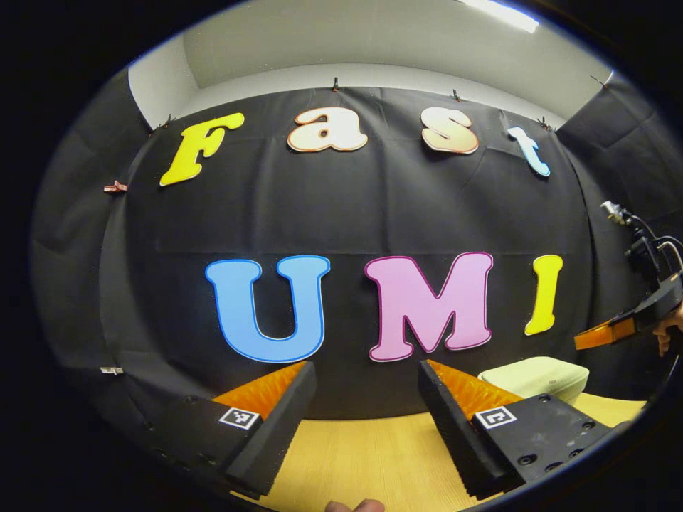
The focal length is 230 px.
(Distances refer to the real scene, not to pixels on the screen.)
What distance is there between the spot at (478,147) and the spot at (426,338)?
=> Approximately 0.658 m.
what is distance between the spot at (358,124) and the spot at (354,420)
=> Approximately 1.026 m.
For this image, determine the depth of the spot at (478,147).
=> Approximately 0.536 m.
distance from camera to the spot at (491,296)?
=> Approximately 0.499 m.
